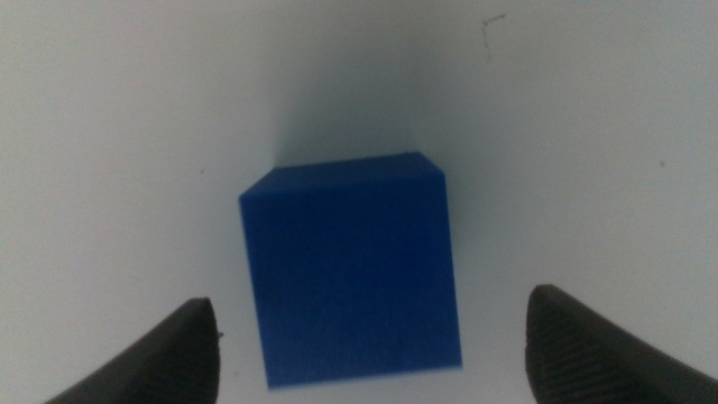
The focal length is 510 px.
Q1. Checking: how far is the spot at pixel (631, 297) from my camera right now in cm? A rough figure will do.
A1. About 17 cm.

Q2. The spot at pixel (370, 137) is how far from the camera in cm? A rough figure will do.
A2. About 16 cm.

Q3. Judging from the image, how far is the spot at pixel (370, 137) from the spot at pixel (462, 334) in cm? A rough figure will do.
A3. About 8 cm.

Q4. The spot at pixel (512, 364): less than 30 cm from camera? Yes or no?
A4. Yes.

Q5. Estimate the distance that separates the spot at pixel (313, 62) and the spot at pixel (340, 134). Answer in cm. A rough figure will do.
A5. About 2 cm.

